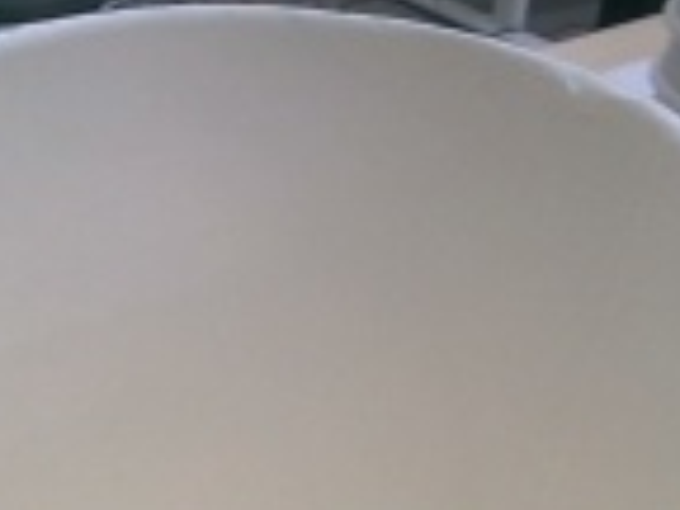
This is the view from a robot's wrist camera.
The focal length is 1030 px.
<question>How far away from the viewer does the spot at pixel column 144, row 247 sit? Use cm. Number only.</question>
<answer>9.7</answer>
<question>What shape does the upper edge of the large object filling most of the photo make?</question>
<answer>a curved arc</answer>
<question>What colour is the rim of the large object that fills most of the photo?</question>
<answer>white</answer>
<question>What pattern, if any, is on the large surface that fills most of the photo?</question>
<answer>none, it's plain</answer>
<question>Can you estimate how far the spot at pixel column 144, row 247 is from the spot at column 304, row 450? Use cm. Number only.</question>
<answer>2.8</answer>
<question>Depth estimate for the spot at column 304, row 450, please. Use cm. Number only.</question>
<answer>10.8</answer>
<question>Work out how far the spot at pixel column 262, row 394 is from the camera's viewpoint. Use cm. Number only.</question>
<answer>10.7</answer>
